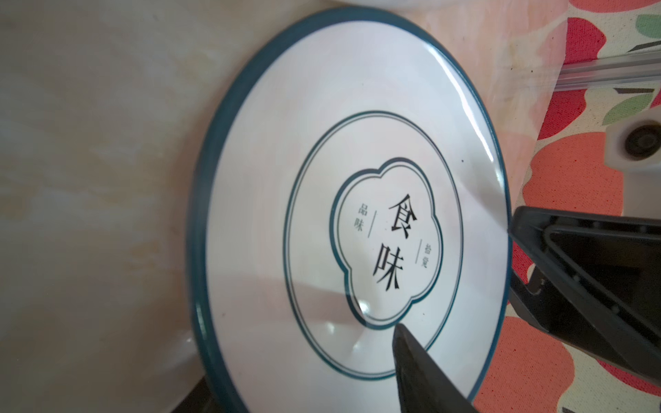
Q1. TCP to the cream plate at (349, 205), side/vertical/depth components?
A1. right by 0.4 inches, up by 1.7 inches, forward by 0.9 inches

